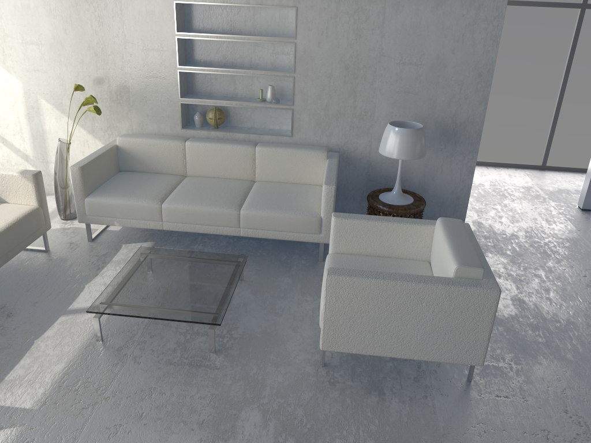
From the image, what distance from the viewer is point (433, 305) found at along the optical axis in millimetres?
2376

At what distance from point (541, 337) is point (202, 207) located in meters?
2.32

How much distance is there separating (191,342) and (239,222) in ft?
3.47

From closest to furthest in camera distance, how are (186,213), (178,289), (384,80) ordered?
(178,289) → (186,213) → (384,80)

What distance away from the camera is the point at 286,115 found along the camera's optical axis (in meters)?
4.34

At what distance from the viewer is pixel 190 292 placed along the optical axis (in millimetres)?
2931

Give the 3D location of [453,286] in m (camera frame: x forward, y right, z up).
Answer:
(2.33, 0.72, -0.30)

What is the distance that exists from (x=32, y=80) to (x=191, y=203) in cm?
187

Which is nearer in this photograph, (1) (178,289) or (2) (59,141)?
(1) (178,289)

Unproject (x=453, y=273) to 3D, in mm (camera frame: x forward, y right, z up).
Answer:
(2401, 741, -245)

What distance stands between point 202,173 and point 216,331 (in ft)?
5.37

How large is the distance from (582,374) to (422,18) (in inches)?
101

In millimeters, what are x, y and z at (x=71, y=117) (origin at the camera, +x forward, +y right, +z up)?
(4333, -1893, 877)

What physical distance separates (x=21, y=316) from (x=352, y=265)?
76.5 inches

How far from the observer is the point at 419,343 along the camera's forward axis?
247 cm

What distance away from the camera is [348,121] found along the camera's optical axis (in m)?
4.09

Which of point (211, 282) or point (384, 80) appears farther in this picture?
point (384, 80)

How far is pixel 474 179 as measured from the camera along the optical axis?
5492 millimetres

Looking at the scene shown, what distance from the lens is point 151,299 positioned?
2848 millimetres

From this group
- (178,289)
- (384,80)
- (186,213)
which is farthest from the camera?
(384,80)

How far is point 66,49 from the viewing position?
4.10 meters

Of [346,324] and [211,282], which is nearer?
[346,324]

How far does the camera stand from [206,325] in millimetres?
2969
